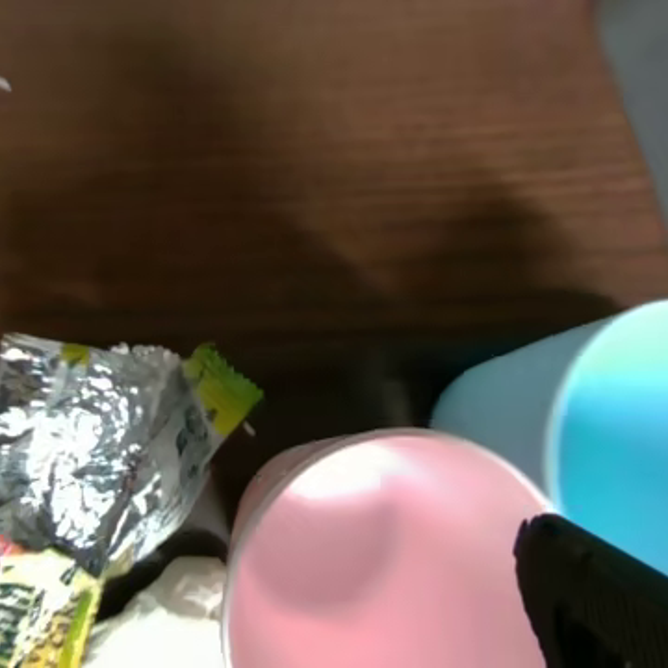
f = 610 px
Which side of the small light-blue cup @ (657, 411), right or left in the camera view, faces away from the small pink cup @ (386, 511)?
Right
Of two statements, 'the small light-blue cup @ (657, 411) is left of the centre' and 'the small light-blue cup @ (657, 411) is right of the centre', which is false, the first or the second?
The first
